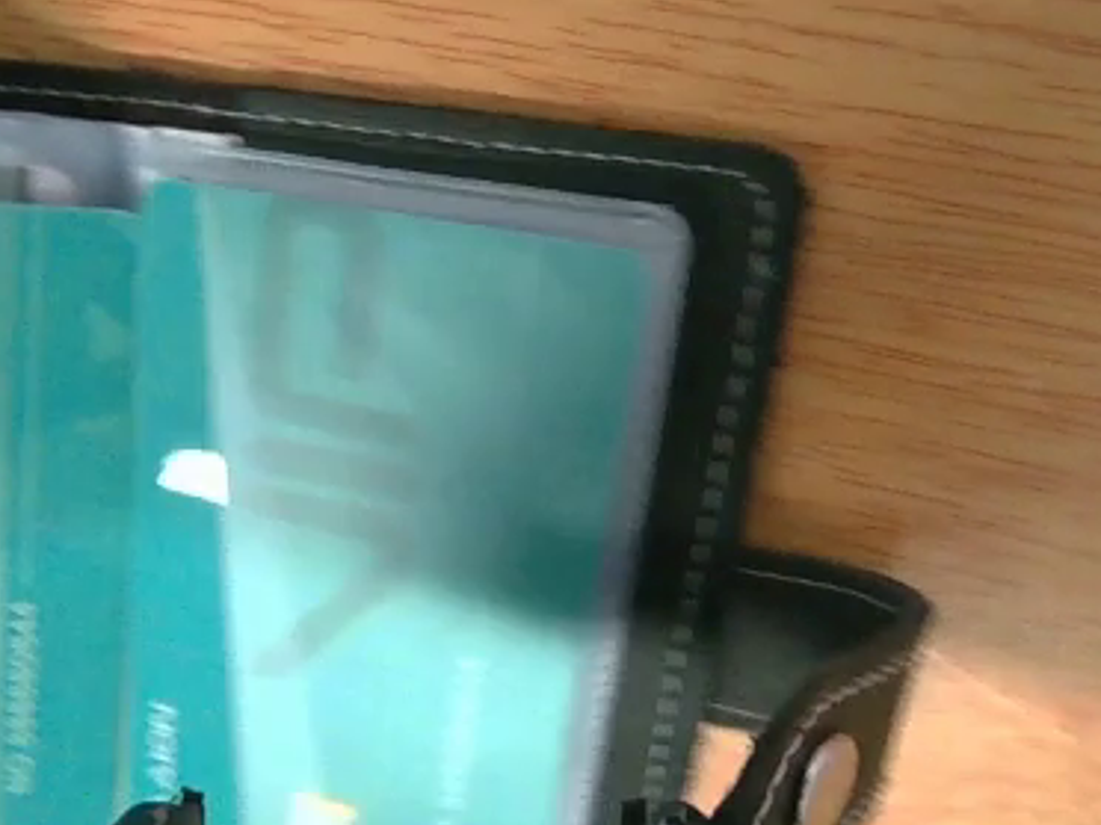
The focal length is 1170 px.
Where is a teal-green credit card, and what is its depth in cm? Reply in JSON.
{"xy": [403, 379], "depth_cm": 12.1}
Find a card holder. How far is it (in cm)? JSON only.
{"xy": [779, 646], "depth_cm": 12.3}
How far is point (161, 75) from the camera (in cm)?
12.7
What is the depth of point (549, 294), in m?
0.12
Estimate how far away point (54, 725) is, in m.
0.14
